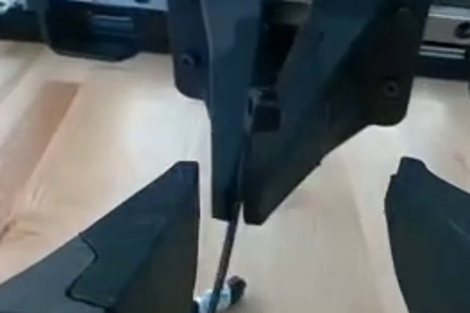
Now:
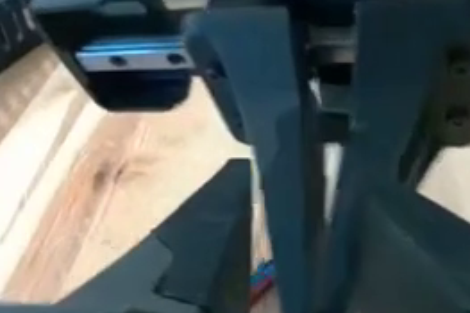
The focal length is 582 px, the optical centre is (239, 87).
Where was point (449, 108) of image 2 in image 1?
moved
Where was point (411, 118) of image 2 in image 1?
moved
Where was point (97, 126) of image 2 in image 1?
out of view
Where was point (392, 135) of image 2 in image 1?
moved
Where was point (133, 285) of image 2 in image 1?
on the gripper
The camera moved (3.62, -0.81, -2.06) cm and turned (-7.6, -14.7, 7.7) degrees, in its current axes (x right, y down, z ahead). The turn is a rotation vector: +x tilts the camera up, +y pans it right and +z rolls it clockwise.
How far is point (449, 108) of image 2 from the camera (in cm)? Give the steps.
In image 1: it moved, so can't triangulate
Depth by eye: about 15.0 cm
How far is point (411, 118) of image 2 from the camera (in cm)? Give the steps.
In image 1: it moved, so can't triangulate
Depth by eye: about 12.8 cm
